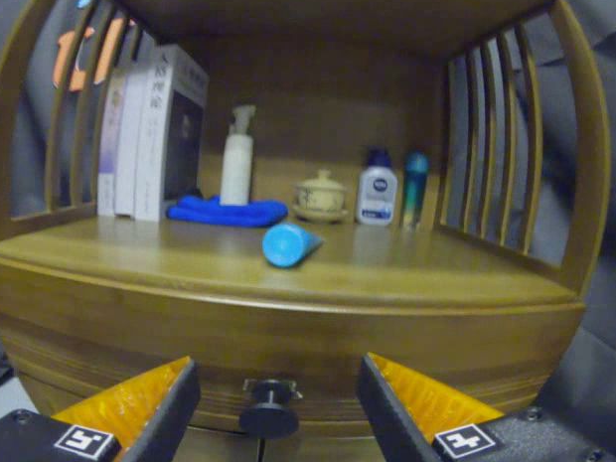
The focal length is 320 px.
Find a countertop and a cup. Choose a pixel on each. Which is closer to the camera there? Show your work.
Countertop: pixel (134, 257), depth ≈ 21.8 cm
Cup: pixel (322, 195), depth ≈ 43.9 cm
Comparison: 21.8 < 43.9
Closer: countertop
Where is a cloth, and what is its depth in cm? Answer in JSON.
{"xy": [226, 212], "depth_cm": 38.3}
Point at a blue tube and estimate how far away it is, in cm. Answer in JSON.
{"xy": [290, 243], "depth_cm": 22.0}
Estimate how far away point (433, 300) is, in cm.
18.2
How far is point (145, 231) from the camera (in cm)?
31.1
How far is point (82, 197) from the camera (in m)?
0.35
